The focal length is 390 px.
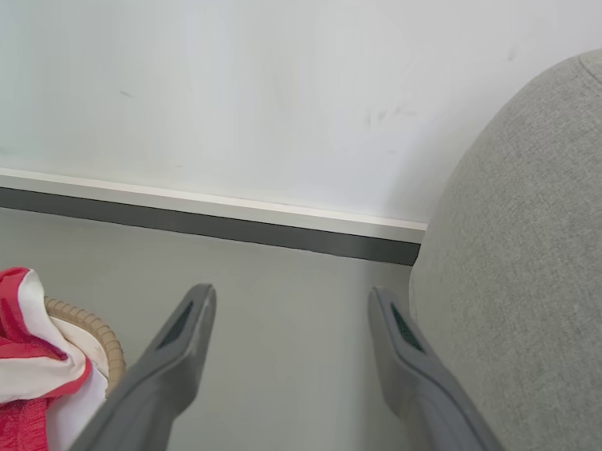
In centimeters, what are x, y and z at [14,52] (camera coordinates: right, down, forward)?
(-31.5, -19.1, 43.4)

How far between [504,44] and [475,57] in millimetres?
26

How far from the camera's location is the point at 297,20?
38.3cm

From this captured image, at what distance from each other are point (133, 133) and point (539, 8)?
0.435 meters

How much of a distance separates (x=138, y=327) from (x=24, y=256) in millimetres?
208

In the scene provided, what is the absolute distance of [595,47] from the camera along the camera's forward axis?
361mm

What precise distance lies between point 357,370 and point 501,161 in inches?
10.89

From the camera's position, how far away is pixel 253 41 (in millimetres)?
398

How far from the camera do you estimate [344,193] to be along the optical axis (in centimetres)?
49.6

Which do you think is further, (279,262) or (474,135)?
(279,262)

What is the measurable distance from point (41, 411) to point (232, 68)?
1.156 ft

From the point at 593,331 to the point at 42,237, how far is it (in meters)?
0.618

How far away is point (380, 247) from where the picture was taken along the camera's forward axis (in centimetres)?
53.5

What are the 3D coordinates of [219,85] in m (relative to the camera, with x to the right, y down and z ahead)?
(-0.088, -0.148, 0.431)

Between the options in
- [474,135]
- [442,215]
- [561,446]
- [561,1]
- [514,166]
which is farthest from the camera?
[474,135]

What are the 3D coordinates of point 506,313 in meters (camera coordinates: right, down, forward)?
(0.097, 0.042, 0.180)

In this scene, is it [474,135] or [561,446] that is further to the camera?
[474,135]

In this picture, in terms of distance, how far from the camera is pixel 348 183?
486 mm

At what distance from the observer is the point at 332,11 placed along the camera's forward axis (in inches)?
14.73

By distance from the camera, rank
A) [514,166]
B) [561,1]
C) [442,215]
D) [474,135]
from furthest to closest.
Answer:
[474,135]
[561,1]
[442,215]
[514,166]

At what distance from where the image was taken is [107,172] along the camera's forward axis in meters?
0.522

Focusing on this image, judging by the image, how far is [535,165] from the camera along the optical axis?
203 mm
